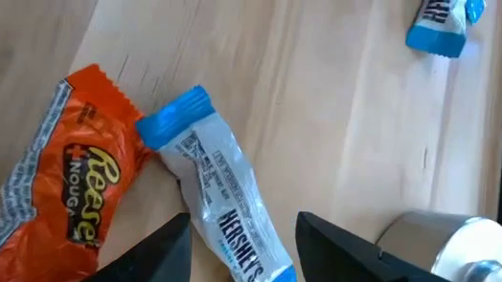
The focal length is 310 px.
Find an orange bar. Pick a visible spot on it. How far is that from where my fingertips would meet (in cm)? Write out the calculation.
Where the fingertips would meet: at (250, 224), depth ≈ 10.9 cm
Orange bar: at (65, 210), depth ≈ 8.4 cm
Ahead = object depth - fingertip depth = 8.4 - 10.9 = -2.5 cm
Right of the fingertips ≈ -5.2 cm
Down from the fingertips ≈ -0.8 cm
Straight-line distance = √(ahead² + right² + down²) = √((-2.5)² + (-5.2)² + (-0.8)²) = 5.8 cm
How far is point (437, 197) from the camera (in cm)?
21.2
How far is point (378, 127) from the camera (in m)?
0.185
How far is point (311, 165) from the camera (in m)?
0.157
